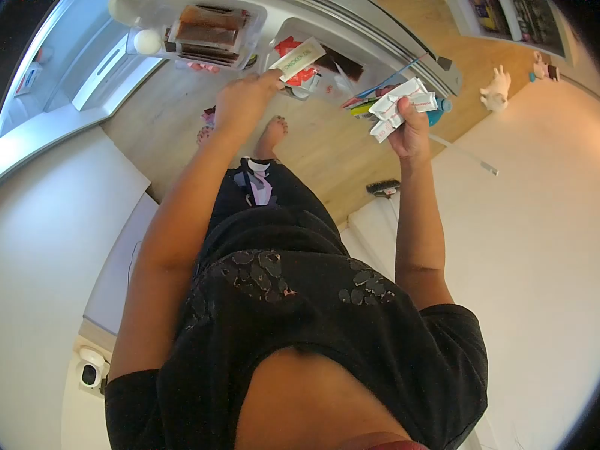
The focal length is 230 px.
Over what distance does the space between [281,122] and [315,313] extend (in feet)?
3.383

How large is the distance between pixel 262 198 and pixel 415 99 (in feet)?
1.534

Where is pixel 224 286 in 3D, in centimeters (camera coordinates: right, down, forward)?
(-5.8, 4.8, 16.8)

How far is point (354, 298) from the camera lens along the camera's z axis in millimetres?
192

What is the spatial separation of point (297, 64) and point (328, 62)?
62 mm

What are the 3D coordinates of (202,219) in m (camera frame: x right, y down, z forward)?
(-0.117, -0.007, 0.260)

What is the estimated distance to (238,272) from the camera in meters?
0.178

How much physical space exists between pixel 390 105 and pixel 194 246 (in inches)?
11.69

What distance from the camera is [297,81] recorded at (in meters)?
0.349

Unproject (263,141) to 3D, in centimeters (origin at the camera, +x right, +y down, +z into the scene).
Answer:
(-16.9, -40.0, 104.3)

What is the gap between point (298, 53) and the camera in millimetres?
308

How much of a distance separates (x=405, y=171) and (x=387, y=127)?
8.6cm

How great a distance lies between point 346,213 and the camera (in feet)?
4.836

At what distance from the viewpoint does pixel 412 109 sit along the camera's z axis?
0.846ft

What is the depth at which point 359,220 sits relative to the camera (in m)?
1.476

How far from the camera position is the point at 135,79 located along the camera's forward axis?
65.3 cm

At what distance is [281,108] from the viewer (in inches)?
39.52
